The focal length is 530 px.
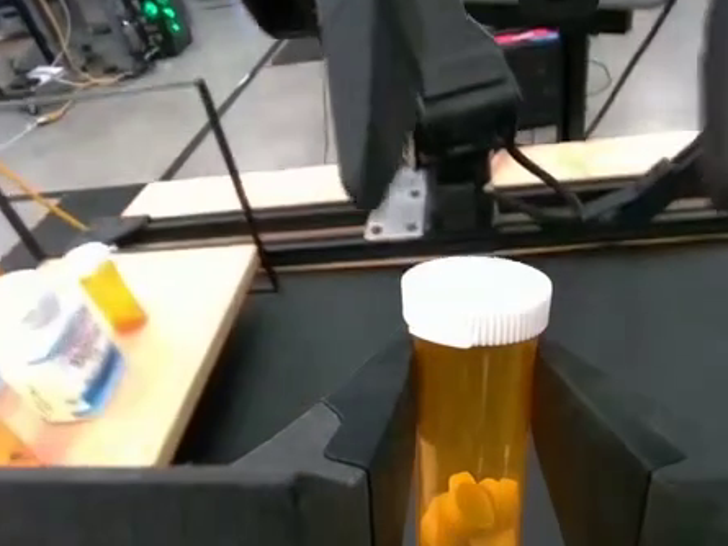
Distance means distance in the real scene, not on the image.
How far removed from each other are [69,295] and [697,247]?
434 mm

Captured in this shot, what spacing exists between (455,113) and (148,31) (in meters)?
4.18

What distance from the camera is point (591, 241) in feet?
1.36

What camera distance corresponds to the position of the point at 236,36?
14.103 feet

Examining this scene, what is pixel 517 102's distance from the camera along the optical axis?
37.7cm

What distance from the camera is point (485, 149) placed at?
41.3 centimetres

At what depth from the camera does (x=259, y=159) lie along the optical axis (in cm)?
259.1

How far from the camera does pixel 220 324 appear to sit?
0.37 metres

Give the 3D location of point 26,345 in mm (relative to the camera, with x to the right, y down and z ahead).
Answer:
(-175, 38, 294)

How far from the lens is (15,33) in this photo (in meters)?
3.93

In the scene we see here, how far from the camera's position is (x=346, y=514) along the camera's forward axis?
0.165 ft

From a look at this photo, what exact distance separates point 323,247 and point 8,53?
453.2 centimetres

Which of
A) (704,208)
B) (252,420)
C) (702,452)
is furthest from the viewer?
(704,208)

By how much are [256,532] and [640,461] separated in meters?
0.04

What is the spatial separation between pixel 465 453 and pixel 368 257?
37.1 centimetres

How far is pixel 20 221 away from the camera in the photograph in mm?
463

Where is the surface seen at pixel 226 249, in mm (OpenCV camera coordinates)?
(-109, -19, 439)

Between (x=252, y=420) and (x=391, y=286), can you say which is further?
(x=391, y=286)

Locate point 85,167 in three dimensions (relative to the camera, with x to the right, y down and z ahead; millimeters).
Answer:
(-1449, -555, 2932)

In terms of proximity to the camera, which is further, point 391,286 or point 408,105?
point 391,286

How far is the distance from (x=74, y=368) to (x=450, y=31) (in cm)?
31.6

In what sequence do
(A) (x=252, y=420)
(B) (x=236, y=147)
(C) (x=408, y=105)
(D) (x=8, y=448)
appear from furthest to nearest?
(B) (x=236, y=147)
(A) (x=252, y=420)
(D) (x=8, y=448)
(C) (x=408, y=105)

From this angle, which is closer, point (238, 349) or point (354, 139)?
point (354, 139)
